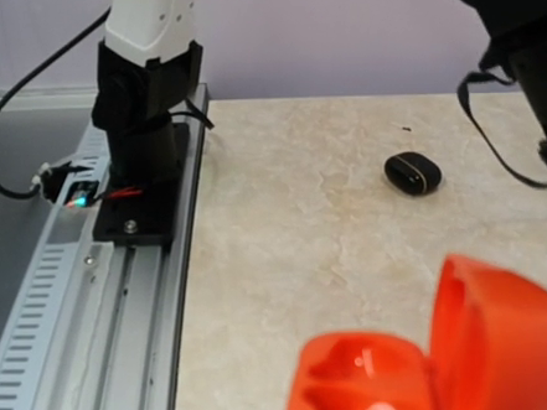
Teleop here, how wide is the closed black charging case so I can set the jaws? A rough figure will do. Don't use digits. Five centimetres
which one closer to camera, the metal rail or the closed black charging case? The metal rail
